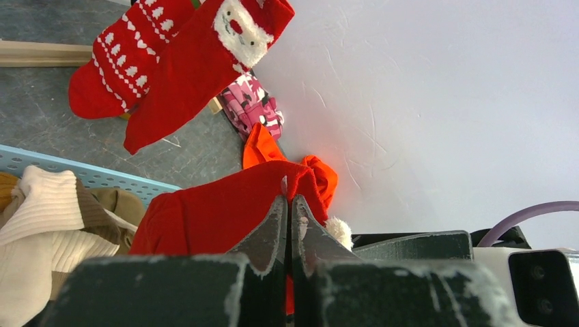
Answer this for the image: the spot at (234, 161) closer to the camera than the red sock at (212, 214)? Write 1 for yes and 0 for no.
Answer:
0
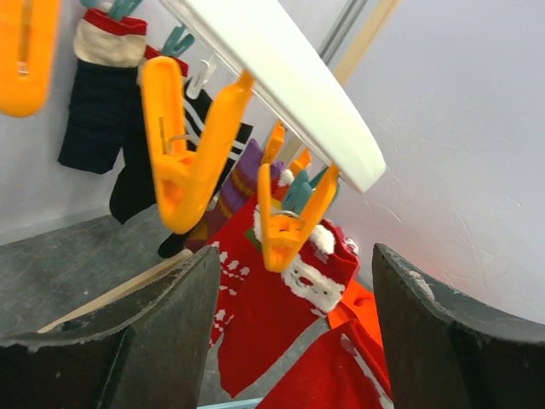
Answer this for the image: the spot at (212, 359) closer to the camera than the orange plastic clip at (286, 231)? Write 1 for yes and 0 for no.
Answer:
0
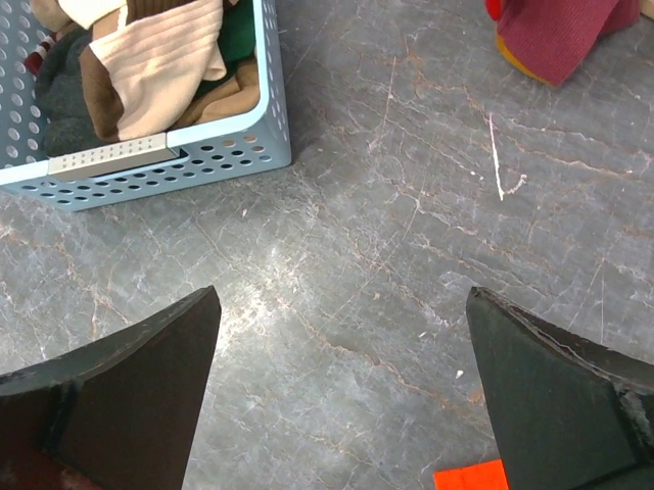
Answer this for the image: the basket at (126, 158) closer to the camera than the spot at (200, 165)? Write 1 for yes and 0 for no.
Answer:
1
